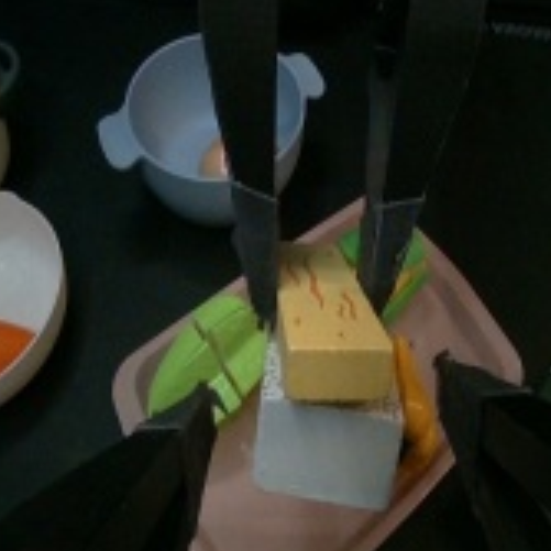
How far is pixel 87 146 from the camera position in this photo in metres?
0.41

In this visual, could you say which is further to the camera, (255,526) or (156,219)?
(156,219)

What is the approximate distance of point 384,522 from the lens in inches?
10.15

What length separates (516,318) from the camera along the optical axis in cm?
33.9

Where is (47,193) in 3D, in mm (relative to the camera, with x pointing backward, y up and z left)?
(-384, 44, 161)

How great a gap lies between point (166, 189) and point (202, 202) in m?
0.03

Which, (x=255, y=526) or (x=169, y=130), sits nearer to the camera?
(x=255, y=526)

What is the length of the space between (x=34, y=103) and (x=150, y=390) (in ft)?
0.76

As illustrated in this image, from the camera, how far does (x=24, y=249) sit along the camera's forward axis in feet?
1.12

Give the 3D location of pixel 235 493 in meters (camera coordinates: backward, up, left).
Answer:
(-0.276, -0.088, 0.021)

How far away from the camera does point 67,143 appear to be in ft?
1.34

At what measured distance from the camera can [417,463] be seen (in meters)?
0.26

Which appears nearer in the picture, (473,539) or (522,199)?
(473,539)

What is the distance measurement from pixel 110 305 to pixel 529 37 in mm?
434

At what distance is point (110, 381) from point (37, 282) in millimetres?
72

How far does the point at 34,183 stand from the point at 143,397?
0.17 meters

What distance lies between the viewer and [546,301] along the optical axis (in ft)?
1.13

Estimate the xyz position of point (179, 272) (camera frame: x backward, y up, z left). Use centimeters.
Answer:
(-35.2, 0.1, 6.3)

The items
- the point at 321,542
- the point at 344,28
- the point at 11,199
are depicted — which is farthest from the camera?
the point at 344,28

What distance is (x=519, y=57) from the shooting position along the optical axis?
483mm

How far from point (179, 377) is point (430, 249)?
18.6 cm

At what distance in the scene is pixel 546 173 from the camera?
16.07 inches

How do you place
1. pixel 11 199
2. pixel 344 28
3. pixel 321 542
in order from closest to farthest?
pixel 321 542 < pixel 11 199 < pixel 344 28
